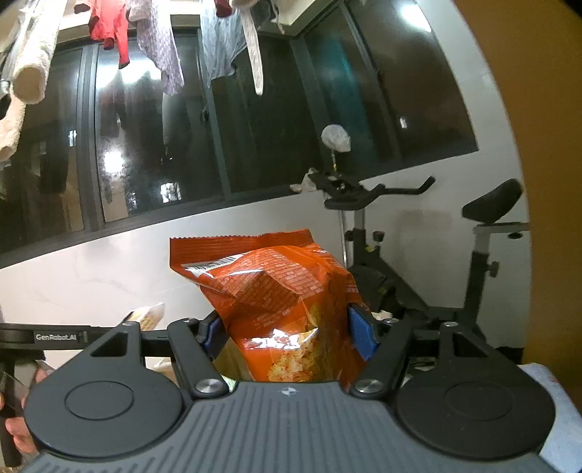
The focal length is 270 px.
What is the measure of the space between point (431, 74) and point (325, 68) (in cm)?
91.8

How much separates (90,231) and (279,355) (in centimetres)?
135.8

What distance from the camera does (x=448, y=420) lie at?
3.9 cm

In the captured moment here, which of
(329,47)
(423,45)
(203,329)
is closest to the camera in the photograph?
(203,329)

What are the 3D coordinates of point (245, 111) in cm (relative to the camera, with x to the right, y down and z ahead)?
(-27.9, -78.7, 151.3)

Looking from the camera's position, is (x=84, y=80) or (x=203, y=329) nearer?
(x=203, y=329)

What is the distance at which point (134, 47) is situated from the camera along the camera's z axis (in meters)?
1.147

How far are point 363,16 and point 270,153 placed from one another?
1.096 m

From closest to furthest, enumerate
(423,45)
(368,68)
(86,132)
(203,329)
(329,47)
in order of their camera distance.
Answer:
(203,329) → (423,45) → (86,132) → (368,68) → (329,47)

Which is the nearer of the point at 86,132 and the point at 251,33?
the point at 251,33

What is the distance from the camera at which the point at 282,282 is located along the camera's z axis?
118mm

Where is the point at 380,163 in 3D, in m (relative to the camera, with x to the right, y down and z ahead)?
(0.520, -0.445, 1.479)

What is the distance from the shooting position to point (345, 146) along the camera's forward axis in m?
1.534

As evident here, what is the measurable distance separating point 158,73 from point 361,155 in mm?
1355

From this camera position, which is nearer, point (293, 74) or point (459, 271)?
point (459, 271)

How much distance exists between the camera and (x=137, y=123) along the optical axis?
1.205m

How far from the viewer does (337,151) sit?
1640mm

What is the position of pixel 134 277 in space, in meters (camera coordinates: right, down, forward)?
(-0.686, 0.161, 1.040)

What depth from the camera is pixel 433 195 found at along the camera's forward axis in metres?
1.093

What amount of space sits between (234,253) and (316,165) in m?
1.656

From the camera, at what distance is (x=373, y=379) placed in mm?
58

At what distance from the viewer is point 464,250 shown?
100.3cm

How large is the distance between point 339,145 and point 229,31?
2.992ft
